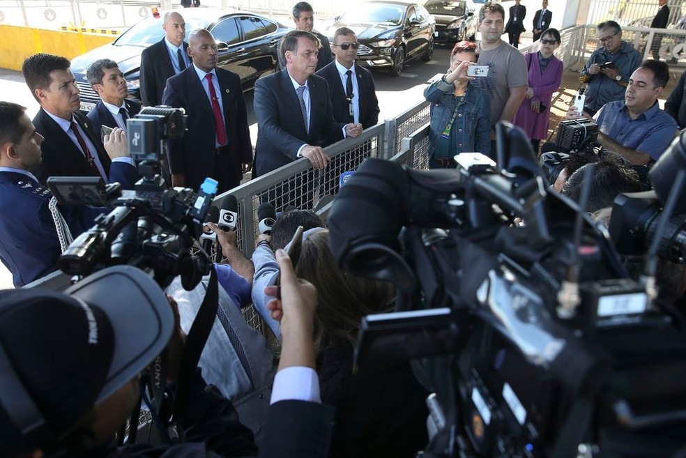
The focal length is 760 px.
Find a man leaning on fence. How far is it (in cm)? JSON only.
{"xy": [295, 118], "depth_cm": 489.4}
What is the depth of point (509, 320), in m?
1.993
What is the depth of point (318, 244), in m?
2.877
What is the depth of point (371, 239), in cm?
228.7
